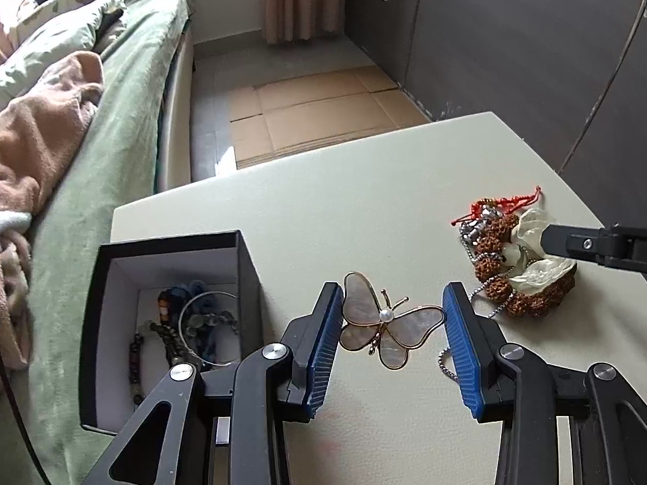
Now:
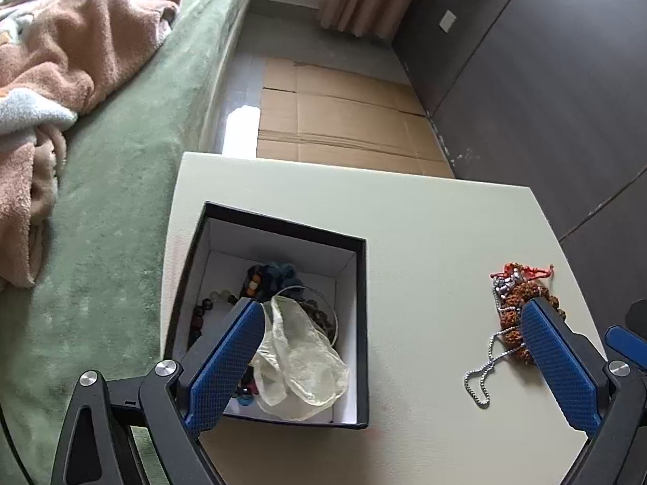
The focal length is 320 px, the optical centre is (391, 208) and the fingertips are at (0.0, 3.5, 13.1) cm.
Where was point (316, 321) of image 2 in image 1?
[232, 332]
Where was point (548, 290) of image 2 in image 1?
[534, 217]
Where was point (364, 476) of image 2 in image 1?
out of view
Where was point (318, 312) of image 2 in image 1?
[232, 322]
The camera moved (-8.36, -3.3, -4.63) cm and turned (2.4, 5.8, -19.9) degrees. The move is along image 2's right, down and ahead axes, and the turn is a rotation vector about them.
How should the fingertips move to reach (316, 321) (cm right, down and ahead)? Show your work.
Match in image 1: (232, 332)
Lens distortion: too large to triangulate
Estimated depth ≈ 19.8 cm
Right of the camera ≈ -4.9 cm
Down from the camera ≈ 7.5 cm
From the fingertips = (right, down, depth) - fingertips = (-4.9, 7.5, 19.8) - (0.0, 3.5, 13.1) = (-4.9, 4.0, 6.7) cm
If I closed now, would that point be between the fingertips? no
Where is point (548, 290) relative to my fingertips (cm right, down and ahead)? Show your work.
Match in image 1: (534, 217)
Lens distortion: too large to triangulate
Estimated depth ≈ 30.3 cm
Right of the camera ≈ 16.7 cm
Down from the camera ≈ 8.7 cm
From the fingertips = (right, down, depth) - fingertips = (16.7, 8.7, 30.3) - (0.0, 3.5, 13.1) = (16.7, 5.2, 17.2) cm
If I closed now, would that point be between the fingertips? no
